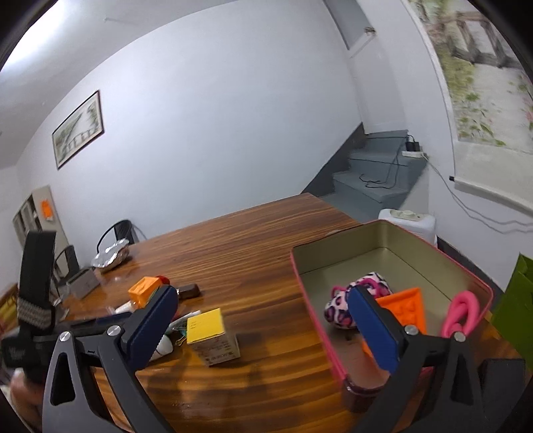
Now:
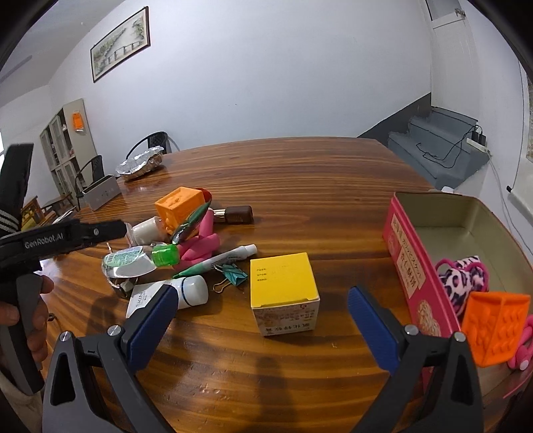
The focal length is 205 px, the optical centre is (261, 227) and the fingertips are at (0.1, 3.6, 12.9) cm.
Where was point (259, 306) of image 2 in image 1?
[191, 342]
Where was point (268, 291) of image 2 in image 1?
[196, 333]
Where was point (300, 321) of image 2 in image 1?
[224, 351]
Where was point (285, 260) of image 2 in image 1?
[208, 314]
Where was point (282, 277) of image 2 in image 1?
[204, 323]
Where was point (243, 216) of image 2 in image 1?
[192, 291]
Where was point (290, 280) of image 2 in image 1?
[208, 324]
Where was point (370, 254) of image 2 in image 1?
[285, 299]
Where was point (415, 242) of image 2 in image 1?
[302, 284]
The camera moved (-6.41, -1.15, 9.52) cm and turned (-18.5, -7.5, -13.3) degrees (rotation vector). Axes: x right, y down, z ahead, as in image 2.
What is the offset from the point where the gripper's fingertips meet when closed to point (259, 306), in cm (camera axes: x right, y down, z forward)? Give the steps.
In image 1: (191, 342)
Lens distortion: too large to triangulate
Depth ≈ 12.3 cm
Right of the camera ≈ -0.1 cm
Down from the camera ≈ 5.0 cm
From the fingertips = (right, down, depth) - fingertips = (-0.1, 5.0, 12.3) - (0.1, 3.6, 12.9) = (-0.2, 1.4, -0.6) cm
Between the fingers? maybe
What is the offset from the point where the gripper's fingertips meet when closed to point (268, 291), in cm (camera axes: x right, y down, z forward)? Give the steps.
In image 1: (196, 333)
Lens distortion: too large to triangulate
Depth ≈ 13.1 cm
Right of the camera = (x - centre x) × depth / focal length = (268 - 261) × 13.1 / 205 = 0.4 cm
Down from the camera = (y - centre y) × depth / focal length = (291 - 227) × 13.1 / 205 = 4.1 cm
From the fingertips = (right, down, depth) - fingertips = (0.4, 4.1, 13.1) - (0.1, 3.6, 12.9) = (0.3, 0.5, 0.2) cm
Between the fingers? yes
